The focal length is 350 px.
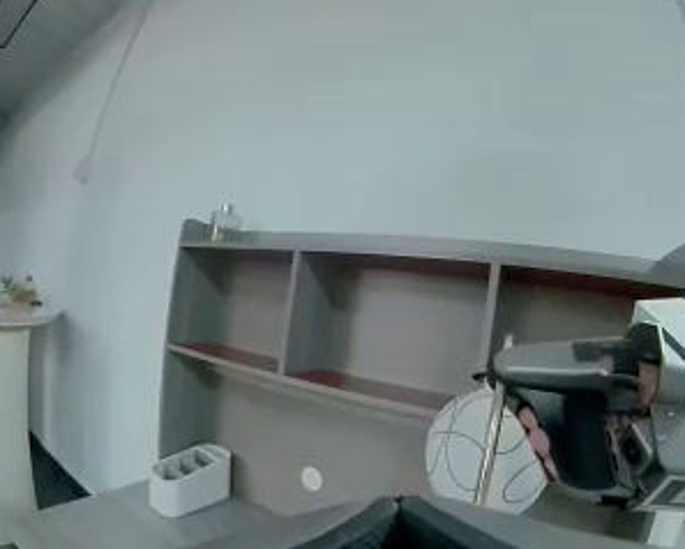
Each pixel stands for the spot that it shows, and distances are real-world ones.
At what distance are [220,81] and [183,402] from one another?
34.84 inches

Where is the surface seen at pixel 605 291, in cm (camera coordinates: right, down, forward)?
(38.9, 1.4, 43.5)

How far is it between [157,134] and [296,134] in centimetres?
58.4

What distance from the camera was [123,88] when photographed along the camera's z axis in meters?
1.306

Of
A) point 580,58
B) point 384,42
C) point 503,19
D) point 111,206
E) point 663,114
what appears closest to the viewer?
point 663,114

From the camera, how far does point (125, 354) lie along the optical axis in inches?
37.66

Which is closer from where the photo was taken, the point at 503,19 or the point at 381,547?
the point at 381,547

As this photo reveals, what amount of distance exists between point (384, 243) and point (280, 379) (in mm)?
299

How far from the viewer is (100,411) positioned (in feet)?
3.268

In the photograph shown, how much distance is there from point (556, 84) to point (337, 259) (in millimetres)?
515

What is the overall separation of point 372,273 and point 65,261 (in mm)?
1331

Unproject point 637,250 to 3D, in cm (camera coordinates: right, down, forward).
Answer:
(45.3, -5.5, 43.7)

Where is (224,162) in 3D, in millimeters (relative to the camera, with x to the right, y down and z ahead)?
(-300, -289, 885)

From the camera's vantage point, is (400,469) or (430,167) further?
(430,167)

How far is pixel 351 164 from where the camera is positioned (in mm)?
707

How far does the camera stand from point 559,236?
50.0 cm

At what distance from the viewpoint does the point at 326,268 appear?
632mm

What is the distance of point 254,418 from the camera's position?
0.693 metres

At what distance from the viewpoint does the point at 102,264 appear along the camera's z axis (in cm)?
109.7

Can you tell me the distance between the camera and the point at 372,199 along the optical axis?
66.8 centimetres

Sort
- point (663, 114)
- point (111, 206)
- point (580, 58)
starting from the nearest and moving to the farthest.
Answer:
point (663, 114) < point (580, 58) < point (111, 206)

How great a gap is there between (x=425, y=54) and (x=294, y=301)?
582 mm

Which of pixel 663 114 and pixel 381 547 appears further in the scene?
pixel 663 114
